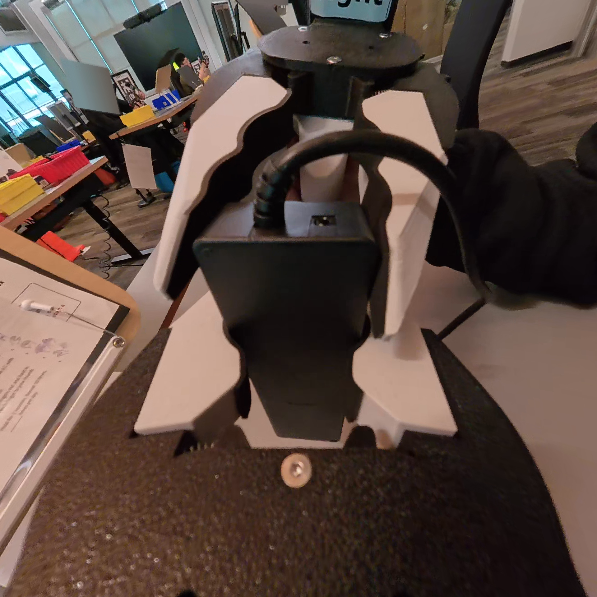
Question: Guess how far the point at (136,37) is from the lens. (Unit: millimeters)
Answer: 4772 millimeters

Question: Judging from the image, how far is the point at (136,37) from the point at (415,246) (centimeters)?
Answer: 751.0 centimeters

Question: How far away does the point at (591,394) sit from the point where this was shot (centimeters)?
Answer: 22.1 centimeters

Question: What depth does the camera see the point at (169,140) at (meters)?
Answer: 3.153 meters

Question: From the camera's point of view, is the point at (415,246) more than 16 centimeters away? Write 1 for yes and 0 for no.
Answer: 0

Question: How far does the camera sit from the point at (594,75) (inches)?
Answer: 85.1 inches

